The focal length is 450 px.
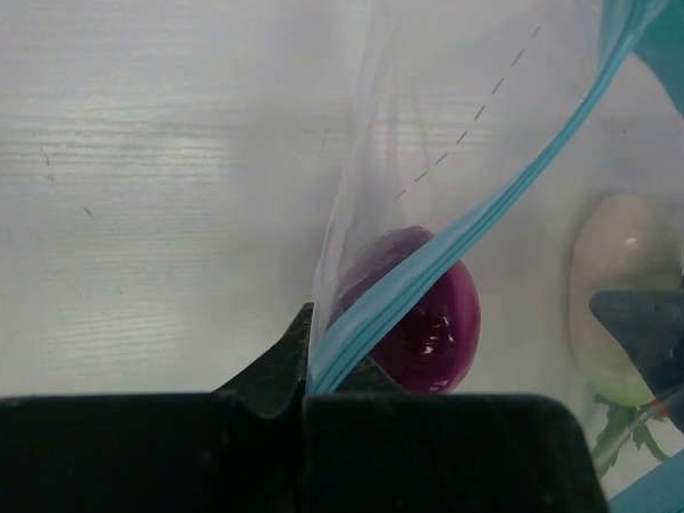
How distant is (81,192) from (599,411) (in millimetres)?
350

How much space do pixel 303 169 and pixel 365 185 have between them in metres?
0.035

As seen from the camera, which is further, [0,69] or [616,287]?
[616,287]

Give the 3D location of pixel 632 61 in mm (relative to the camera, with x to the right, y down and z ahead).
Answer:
(166, -111, 253)

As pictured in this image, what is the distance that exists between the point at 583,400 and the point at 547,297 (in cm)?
8.5

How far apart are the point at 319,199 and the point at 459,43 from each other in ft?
0.363

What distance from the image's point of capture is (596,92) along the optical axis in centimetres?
24.9

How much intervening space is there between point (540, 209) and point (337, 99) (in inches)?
5.41

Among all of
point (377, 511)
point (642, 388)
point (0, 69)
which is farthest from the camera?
point (642, 388)

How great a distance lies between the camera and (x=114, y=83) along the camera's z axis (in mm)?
210

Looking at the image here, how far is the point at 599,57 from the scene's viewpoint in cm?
24.8

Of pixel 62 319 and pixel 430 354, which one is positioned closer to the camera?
pixel 430 354

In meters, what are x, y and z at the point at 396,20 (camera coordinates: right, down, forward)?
(0.028, -0.120, 0.227)

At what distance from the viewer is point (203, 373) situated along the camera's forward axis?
0.250 metres

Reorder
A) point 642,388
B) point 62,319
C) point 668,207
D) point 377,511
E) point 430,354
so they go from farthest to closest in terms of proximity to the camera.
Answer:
point 668,207
point 642,388
point 62,319
point 430,354
point 377,511

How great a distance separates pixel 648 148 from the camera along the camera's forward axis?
0.270 m

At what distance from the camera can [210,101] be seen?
0.219 meters

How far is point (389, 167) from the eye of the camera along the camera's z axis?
0.241 metres

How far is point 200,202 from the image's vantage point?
0.752ft

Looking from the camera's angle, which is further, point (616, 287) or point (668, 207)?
point (668, 207)

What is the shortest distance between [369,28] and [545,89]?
4.02 inches

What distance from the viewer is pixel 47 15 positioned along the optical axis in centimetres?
19.9

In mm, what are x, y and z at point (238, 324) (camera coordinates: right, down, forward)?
(-58, 38, 247)
